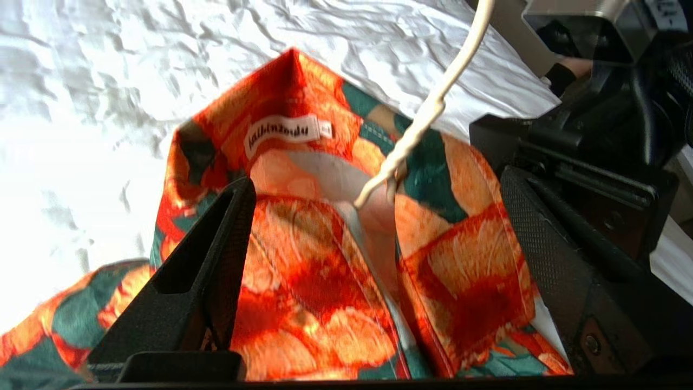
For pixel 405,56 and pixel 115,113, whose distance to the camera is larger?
pixel 405,56

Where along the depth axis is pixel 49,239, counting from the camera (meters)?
around 0.45 m

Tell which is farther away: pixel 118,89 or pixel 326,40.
pixel 326,40

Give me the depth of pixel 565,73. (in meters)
around 1.06 m

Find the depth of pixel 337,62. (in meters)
around 0.64 m

